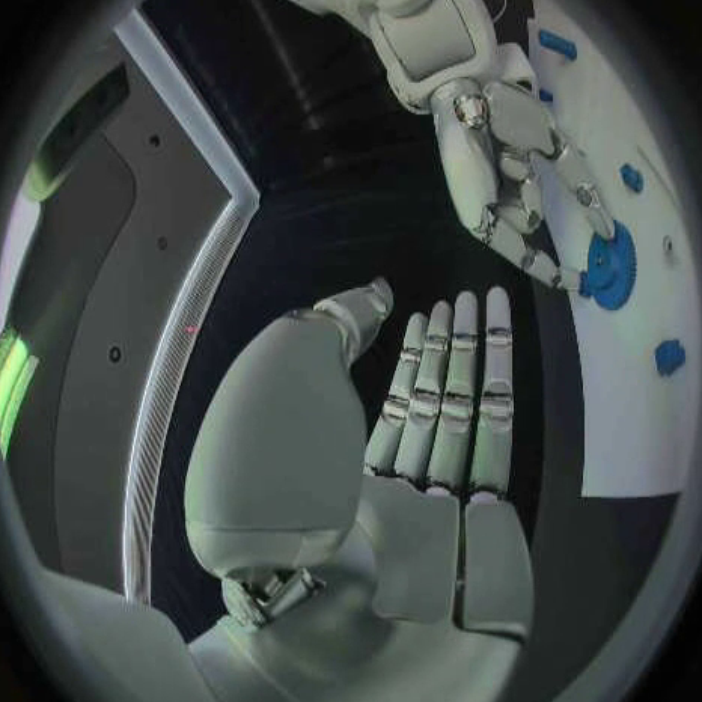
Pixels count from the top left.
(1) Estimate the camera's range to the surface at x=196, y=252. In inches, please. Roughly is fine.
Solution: Depth: 40 in.
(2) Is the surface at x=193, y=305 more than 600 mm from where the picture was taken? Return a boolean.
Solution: True
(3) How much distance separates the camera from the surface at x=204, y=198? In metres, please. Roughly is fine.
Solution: Approximately 1.06 m.
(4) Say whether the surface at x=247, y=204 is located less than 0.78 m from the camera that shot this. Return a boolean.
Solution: False
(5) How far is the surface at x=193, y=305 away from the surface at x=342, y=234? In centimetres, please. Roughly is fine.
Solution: Around 90 cm.
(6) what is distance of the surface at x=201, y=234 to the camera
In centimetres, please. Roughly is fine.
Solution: It's about 105 cm away.
